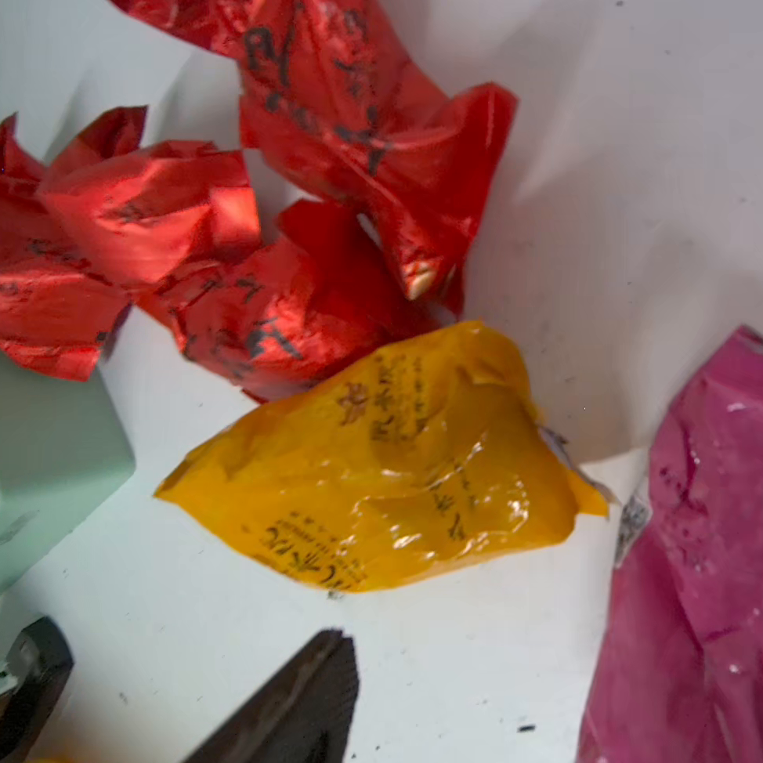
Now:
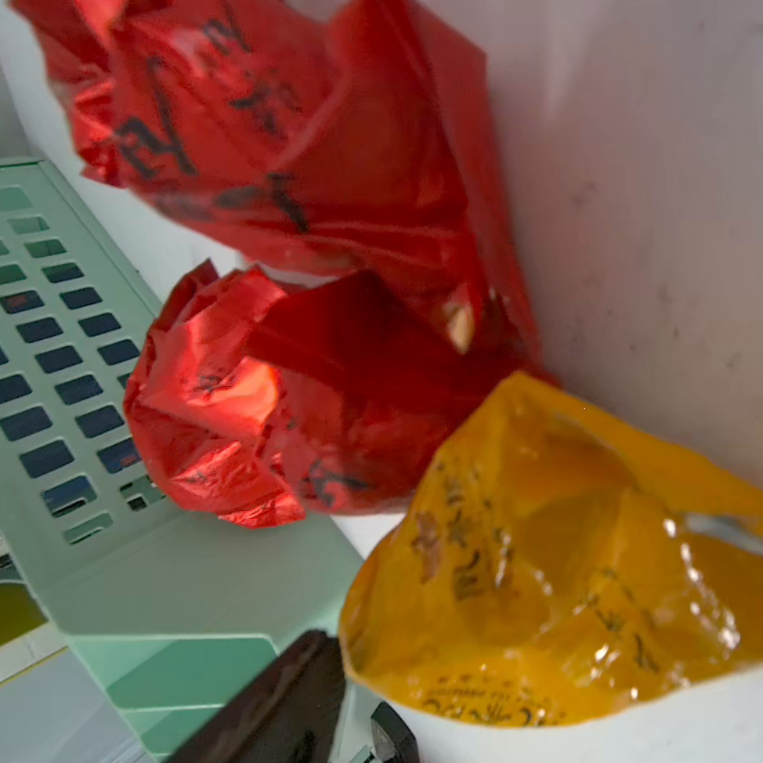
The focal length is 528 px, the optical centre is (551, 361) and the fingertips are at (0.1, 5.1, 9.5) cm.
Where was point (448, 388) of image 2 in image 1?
[389, 315]
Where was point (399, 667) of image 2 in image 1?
[283, 483]
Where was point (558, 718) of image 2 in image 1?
[354, 582]
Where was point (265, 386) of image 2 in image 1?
[180, 243]
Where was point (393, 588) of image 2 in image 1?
[307, 424]
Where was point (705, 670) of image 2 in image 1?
[496, 541]
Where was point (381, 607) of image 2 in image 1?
[289, 435]
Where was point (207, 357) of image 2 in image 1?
[147, 194]
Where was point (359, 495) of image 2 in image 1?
[285, 358]
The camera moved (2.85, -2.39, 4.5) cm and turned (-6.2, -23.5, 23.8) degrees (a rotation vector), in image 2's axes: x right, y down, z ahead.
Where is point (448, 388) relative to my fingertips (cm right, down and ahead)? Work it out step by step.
In image 1: (389, 315)
Lens distortion: small
Without the rotation = (389, 315) rotated by (6.2, 23.5, -23.8) degrees = (588, 284)
Disparity in x = 588 - 448 = 140 px
Pixels from centre = 588 - 551 = 37 px
Depth = (focal length * move right - pixels from centre * move ahead) / disparity = (528 * 2.85 - 37 * 4.5) / 140 = (1504.8 - 166.5) / 140 = 1338.3 / 140 = 9.6 cm
Right of the camera = (x - centre x) * depth / focal length = (448 - 551) * 9.6 / 528 = -1.9 cm
Down from the camera = (y - centre y) * depth / focal length = (388 - 361) * 9.6 / 528 = 0.5 cm
Offset = (right, down, depth) - fingertips = (-1.9, 0.5, 9.6) - (0.1, 5.1, 9.5) = (-2.0, -4.6, 0.1) cm
Between the fingers? no
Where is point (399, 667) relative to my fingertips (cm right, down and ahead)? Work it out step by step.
In image 1: (283, 483)
Lens distortion: small
Without the rotation = (283, 483) rotated by (6.2, 23.5, -23.8) degrees = (568, 461)
Disparity in y = 461 - 667 = -206 px
Pixels from centre = 461 - 361 = 100 px
Depth = (focal length * move down - pixels from centre * move ahead) / disparity = (528 * (-2.39) - 100 * 4.5) / (-206) = (-1261.92 - 450) / (-206) = -1711.92 / (-206) = 8.3 cm
Right of the camera ~ -2.4 cm
Down from the camera ~ 4.5 cm
Offset = (right, down, depth) - fingertips = (-2.4, 4.5, 8.3) - (0.1, 5.1, 9.5) = (-2.5, -0.6, -1.2) cm
Between the fingers? maybe
